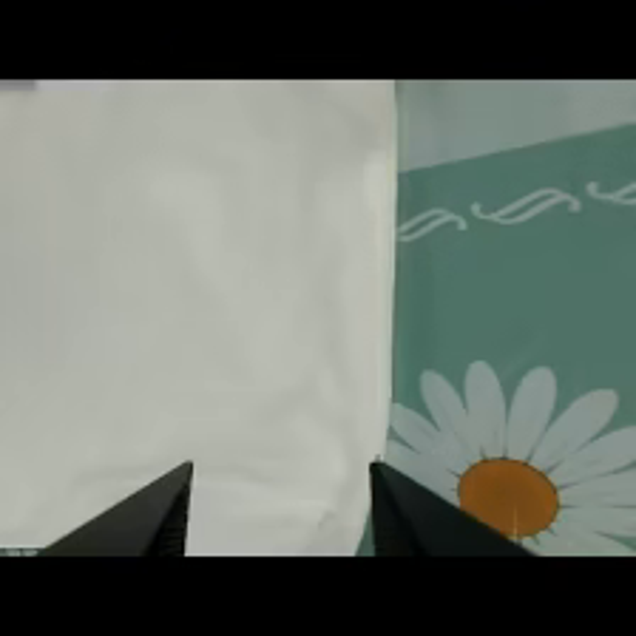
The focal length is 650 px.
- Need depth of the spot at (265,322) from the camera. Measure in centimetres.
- The depth is 28.4 centimetres.
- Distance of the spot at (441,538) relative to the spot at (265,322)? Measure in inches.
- Roughly 6.2 inches in a straight line.
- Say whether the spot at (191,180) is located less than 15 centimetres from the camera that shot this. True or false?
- False
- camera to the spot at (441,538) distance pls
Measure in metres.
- Maybe 0.141 metres.
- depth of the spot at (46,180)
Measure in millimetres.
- The spot at (46,180) sits about 294 millimetres away.
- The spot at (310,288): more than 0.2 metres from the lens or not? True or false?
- True
